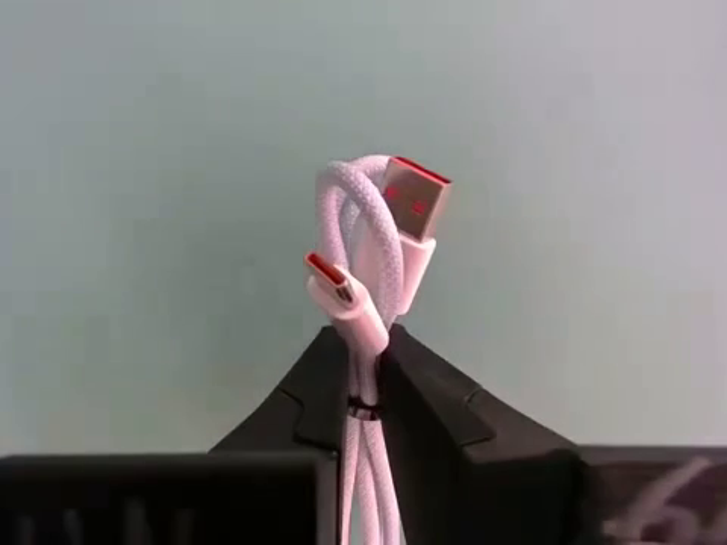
Q1. For my depth test, please say which of the spot at pixel (692, 147) and the spot at pixel (282, 132) is the farther object.
A1. the spot at pixel (692, 147)

Q2. Compute the depth of the spot at pixel (76, 26) in camera coordinates.
A2. about 10.6 cm

Q3. From where the camera is, is the spot at pixel (167, 150) the more distant one compared to the spot at pixel (665, 249)? (Y/N)
A3. N

Q4. What's the distance to the spot at pixel (199, 430) from the camera position?
A4. about 12.2 cm

Q5. Report the depth value at the spot at pixel (215, 144).
A5. about 11.5 cm

Q6. Give an estimate of the distance between the spot at pixel (665, 249) and the spot at pixel (282, 132).
A6. about 10.8 cm

Q7. In three-dimensional space, how far apart are the spot at pixel (76, 26) and the spot at pixel (167, 150)?
A7. about 3.4 cm

Q8. How far apart are the spot at pixel (215, 144) and the spot at pixel (199, 430) in real space, point to point?
A8. about 7.1 cm

